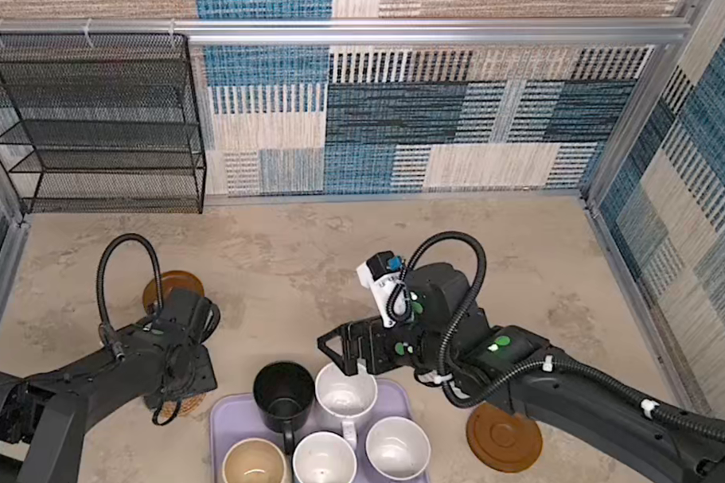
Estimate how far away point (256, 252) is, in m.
1.144
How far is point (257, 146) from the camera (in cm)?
117.7
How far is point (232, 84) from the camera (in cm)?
106.8
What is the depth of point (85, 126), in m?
1.124
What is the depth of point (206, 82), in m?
1.062
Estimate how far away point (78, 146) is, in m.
1.165
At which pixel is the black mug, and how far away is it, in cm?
(282, 391), 89.3 cm
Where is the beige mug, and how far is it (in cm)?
(255, 473), 86.9 cm
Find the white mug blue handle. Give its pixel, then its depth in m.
(325, 464), 0.870 m
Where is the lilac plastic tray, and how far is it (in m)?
(323, 461), 0.871 m
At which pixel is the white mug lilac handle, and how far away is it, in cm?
(397, 449), 88.1 cm
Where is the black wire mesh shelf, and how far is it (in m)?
(79, 122), 1.121 m
